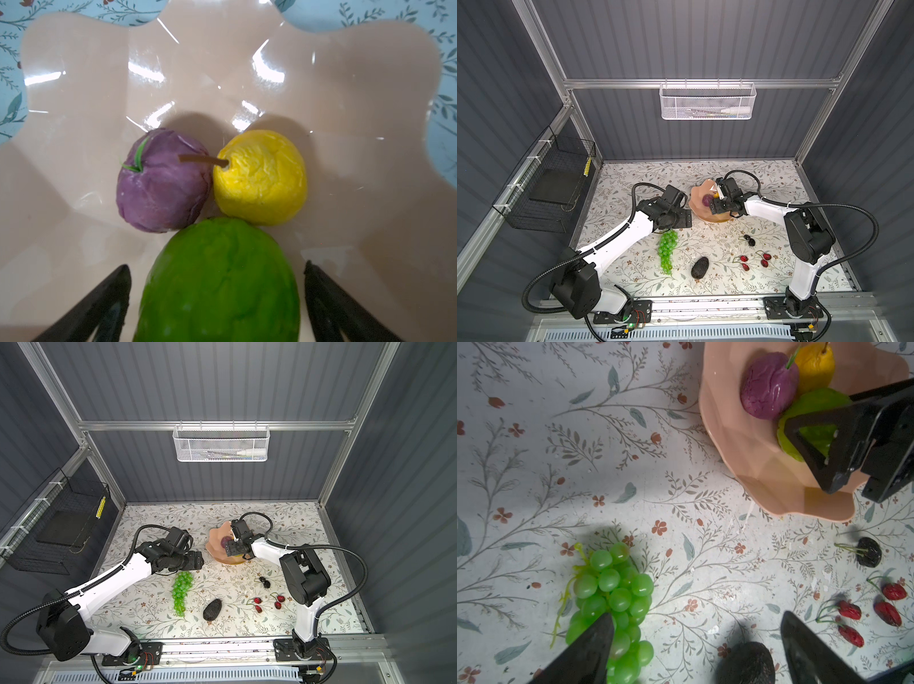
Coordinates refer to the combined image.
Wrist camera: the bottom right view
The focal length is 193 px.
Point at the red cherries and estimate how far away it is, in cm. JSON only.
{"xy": [890, 612], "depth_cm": 29.4}
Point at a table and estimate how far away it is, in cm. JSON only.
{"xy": [510, 460], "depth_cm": 18.0}
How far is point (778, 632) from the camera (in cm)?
26.6
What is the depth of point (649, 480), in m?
0.214
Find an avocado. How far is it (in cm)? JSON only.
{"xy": [747, 662], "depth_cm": 21.6}
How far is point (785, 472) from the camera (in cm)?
23.8
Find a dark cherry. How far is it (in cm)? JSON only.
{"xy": [869, 552], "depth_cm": 26.6}
